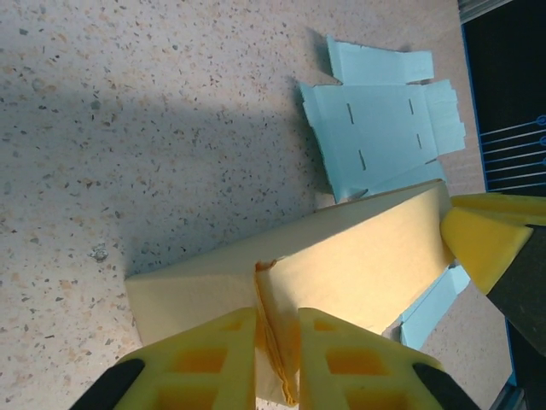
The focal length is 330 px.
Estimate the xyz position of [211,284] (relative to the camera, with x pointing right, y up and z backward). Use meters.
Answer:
(-0.020, -0.025, -0.106)

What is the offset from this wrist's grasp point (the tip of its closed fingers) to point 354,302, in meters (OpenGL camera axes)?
(0.027, 0.000, -0.023)

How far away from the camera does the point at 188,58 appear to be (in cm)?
20.0

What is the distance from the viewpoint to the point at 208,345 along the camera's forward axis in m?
0.071

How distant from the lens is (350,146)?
30.6 cm

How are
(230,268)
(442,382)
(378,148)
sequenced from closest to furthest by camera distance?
(442,382), (230,268), (378,148)

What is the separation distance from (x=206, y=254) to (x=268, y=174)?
7.7cm

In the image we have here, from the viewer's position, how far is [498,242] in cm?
14.2

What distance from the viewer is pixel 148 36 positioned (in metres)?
0.184

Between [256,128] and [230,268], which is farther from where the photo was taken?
[256,128]

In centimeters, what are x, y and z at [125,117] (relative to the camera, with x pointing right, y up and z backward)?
(-7.6, 4.5, -17.0)

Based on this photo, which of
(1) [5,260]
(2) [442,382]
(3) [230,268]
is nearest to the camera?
(2) [442,382]

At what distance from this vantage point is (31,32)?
0.146 meters

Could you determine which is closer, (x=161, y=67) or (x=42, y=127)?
(x=42, y=127)

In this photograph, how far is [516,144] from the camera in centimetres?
60.3

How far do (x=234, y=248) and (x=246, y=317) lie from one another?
0.287 feet

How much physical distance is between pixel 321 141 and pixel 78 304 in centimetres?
20.2

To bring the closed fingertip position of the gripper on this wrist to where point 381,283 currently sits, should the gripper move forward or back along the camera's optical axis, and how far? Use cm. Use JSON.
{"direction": "forward", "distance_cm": 3.7}

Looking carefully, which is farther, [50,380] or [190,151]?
[190,151]

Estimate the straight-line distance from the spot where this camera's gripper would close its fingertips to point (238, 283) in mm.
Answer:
16

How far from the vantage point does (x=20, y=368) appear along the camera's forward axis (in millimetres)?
129

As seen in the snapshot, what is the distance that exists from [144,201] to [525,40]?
28.75 inches

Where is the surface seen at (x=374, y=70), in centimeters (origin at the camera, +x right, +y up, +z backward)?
(11.0, 14.5, -35.7)

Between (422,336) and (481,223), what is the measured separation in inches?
10.01

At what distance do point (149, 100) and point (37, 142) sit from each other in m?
0.060

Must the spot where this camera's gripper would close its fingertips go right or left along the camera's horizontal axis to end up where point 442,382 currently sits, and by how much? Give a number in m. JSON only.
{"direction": "right", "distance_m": 0.028}

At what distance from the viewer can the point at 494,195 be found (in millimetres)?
199
